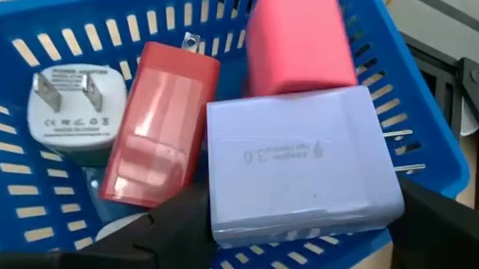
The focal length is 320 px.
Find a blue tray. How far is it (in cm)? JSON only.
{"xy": [55, 23], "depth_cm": 9.2}
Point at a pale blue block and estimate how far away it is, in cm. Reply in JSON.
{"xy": [298, 175], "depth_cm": 8.6}
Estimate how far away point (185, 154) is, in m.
0.098
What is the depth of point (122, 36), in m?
0.109
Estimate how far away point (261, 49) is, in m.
0.104
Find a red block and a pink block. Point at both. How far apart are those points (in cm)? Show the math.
Red block: at (156, 121), depth ≈ 9.8 cm
Pink block: at (298, 44), depth ≈ 10.1 cm
Offset in the image plane ≈ 5.1 cm
Depth offset = 10.1 − 9.8 = 0.3 cm
Total distance = √(offset in the image plane² + depth offset²) = √(5.1² + 0.3²) = 5.1 cm
